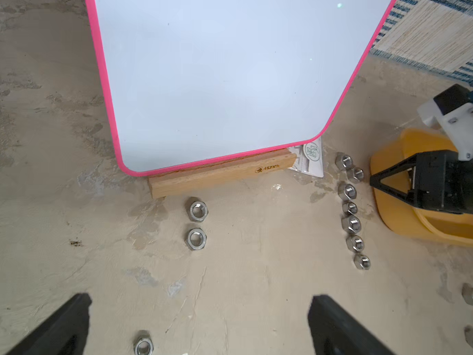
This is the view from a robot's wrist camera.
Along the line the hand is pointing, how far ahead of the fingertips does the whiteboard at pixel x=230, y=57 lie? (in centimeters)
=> About 15.7 cm, forward only.
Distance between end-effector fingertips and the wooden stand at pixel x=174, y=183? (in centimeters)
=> The wooden stand at pixel x=174, y=183 is 15.9 cm away.
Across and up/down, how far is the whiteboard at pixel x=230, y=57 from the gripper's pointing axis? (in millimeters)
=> The gripper should go 22 mm right and 83 mm up.
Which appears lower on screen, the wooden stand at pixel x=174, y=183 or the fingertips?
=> In the photo, the fingertips appear lower than the wooden stand at pixel x=174, y=183.
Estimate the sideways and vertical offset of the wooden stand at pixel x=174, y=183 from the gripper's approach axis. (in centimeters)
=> Shift 3.3 cm left and 2.9 cm down.
